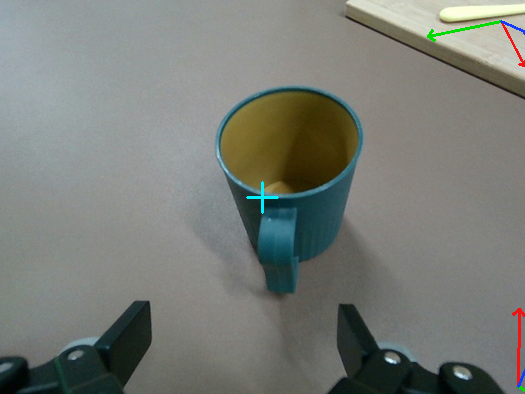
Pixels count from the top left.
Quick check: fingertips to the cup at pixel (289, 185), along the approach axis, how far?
11.6cm
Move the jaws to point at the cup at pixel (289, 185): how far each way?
3.1cm right, 6.6cm up
